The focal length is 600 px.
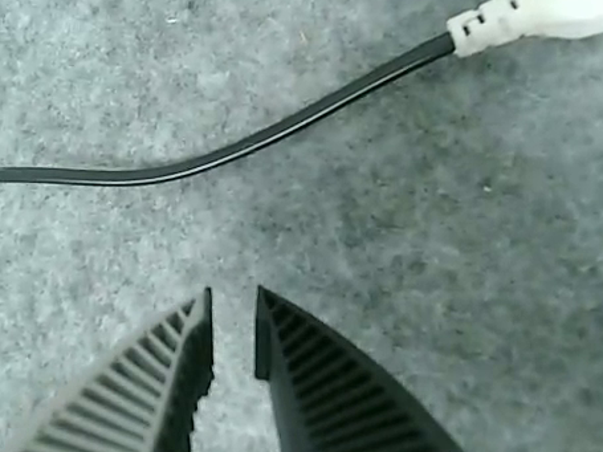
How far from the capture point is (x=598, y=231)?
137 mm

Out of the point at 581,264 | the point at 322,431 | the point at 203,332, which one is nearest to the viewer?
the point at 322,431

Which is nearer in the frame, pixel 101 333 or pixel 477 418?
pixel 477 418

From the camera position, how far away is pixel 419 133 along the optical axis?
14.9cm

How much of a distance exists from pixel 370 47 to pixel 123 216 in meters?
0.082

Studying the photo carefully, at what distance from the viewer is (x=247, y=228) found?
0.159 m

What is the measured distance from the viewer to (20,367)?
175 millimetres

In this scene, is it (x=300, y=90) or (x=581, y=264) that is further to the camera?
(x=300, y=90)

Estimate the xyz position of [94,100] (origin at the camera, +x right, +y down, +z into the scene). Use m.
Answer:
(-0.061, -0.037, 0.174)

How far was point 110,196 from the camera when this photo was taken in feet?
0.560

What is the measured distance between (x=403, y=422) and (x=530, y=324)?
6.6 cm

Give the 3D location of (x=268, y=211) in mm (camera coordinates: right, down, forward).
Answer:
(-9, -4, 158)

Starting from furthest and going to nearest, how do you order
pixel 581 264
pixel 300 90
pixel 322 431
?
pixel 300 90
pixel 581 264
pixel 322 431

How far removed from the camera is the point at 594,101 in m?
0.139

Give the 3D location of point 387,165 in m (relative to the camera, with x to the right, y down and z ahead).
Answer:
(0.021, -0.015, 0.150)

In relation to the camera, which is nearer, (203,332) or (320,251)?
(203,332)

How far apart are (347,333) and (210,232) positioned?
0.150 feet

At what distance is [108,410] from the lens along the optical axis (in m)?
0.087

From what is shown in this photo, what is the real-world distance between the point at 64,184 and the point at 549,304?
13.5 cm

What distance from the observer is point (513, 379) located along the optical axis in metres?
0.139

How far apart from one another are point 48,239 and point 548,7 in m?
0.145

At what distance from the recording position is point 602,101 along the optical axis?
13.8 cm

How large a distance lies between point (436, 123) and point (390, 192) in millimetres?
20
